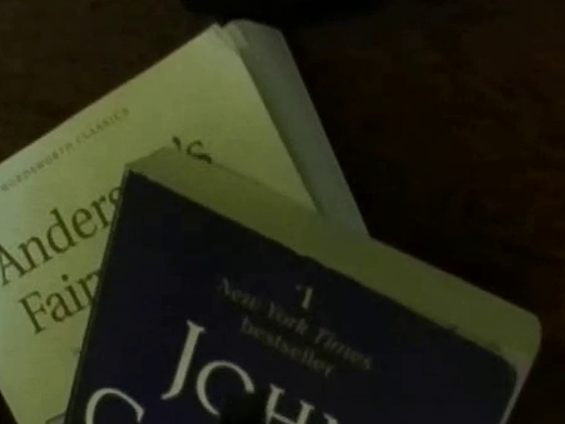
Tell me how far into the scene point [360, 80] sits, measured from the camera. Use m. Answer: 0.259
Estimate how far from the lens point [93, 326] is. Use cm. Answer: 23.7
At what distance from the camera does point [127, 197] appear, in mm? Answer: 228
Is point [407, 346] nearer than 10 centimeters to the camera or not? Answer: No
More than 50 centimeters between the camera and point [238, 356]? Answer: No
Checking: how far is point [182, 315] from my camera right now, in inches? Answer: 8.8
